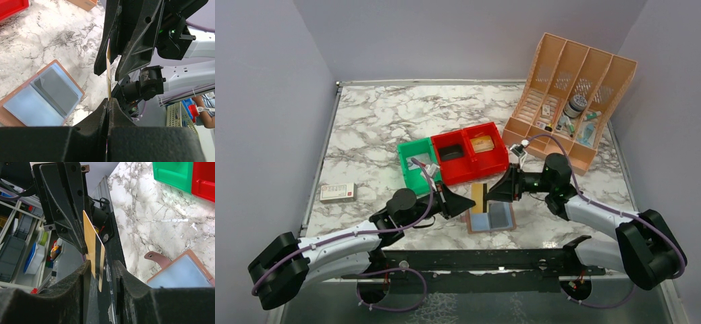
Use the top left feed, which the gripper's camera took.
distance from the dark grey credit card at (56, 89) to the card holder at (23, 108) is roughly 7.3 centimeters
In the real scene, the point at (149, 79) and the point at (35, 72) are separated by 29.1 centimeters, point to point.
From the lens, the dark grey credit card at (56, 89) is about 29.2 centimeters away.
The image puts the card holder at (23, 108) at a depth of 23.0 centimeters.
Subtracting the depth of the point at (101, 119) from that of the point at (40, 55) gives 21.9 centimeters.
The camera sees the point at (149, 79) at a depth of 41.8 centimeters.
